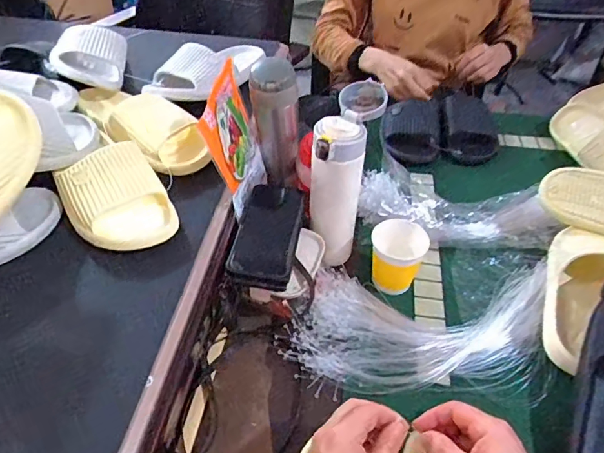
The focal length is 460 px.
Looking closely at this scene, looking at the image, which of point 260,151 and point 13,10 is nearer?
point 260,151

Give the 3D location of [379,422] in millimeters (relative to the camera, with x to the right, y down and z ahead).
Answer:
(66, 169, 396)

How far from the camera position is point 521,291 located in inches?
23.11

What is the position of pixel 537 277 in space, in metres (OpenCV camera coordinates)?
(0.303, 0.066, 0.596)

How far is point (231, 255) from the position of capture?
1.840 feet

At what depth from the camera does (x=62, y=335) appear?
0.45 metres

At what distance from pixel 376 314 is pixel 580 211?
0.32 meters

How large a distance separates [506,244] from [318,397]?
14.00 inches

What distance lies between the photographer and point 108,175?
1.797 ft

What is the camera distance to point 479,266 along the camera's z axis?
0.65 metres

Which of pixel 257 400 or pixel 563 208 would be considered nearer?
pixel 257 400

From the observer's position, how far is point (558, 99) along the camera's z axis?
2040 mm

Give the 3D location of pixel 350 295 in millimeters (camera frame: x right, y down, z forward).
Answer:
(62, 89, 592)

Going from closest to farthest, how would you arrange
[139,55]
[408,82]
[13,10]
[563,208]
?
[563,208]
[408,82]
[139,55]
[13,10]

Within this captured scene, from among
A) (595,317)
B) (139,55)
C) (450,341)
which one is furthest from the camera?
(139,55)

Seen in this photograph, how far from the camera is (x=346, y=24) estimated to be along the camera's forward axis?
104.0 cm

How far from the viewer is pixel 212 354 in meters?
0.56

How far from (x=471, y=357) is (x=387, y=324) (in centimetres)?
10.6

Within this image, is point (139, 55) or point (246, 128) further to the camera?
point (139, 55)

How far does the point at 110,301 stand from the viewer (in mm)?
476

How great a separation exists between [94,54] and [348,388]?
0.63 metres

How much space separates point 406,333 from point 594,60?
2078 millimetres

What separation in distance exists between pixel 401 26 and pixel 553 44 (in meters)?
1.84
